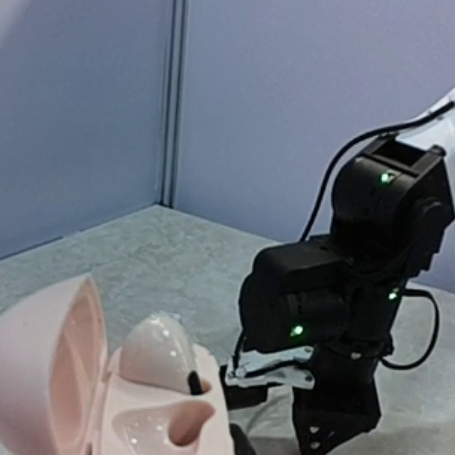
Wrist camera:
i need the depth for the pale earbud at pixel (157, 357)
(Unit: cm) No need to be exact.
8 centimetres

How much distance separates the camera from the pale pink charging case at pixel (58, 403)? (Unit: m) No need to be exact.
0.07 metres

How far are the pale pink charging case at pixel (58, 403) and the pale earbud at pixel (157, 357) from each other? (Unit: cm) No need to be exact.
2 centimetres

